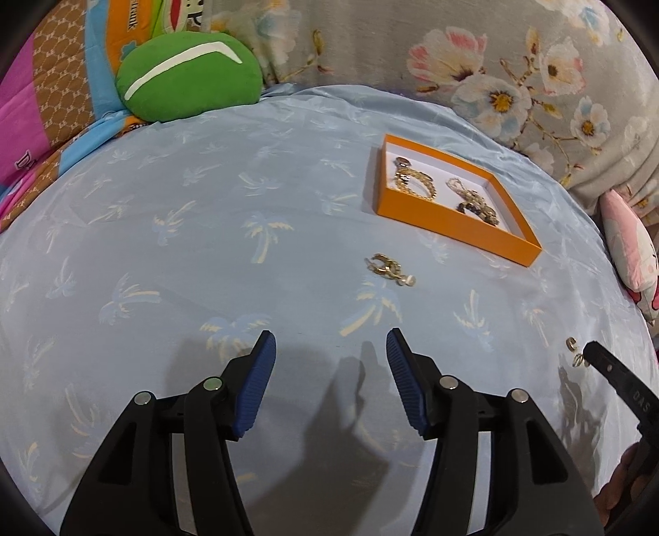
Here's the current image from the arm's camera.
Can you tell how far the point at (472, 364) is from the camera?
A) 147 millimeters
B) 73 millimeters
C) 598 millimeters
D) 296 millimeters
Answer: A)
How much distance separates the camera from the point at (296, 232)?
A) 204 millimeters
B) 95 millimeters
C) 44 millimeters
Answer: A)
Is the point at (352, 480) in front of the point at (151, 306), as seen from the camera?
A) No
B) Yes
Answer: B)
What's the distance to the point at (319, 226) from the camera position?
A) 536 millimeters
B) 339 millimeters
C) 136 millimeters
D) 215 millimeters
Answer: D)
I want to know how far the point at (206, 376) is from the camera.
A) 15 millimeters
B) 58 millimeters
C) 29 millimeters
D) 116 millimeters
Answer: D)
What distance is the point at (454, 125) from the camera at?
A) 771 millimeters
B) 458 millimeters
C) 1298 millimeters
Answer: B)
